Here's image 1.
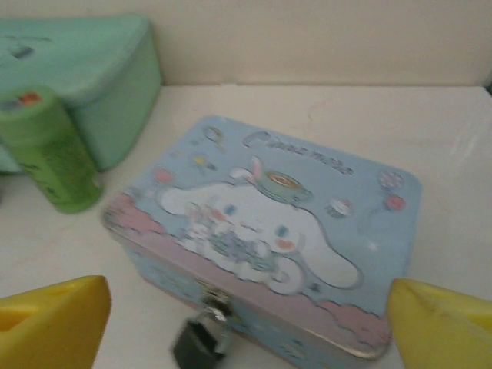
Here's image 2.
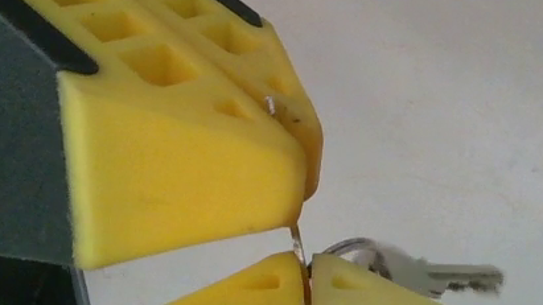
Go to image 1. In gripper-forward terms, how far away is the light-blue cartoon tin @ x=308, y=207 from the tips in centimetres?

9.0 cm from the fingertips.

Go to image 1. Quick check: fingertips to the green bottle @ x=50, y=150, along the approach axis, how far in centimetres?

Roughly 14.9 cm ahead of the tips.

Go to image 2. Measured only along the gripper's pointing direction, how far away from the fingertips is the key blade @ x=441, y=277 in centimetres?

Roughly 11.4 cm.

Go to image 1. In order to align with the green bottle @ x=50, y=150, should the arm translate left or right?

Looks like left.

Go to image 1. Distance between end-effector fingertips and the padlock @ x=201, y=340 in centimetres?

Roughly 10.5 cm.

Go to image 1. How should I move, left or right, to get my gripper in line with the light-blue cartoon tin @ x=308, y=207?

That's right.

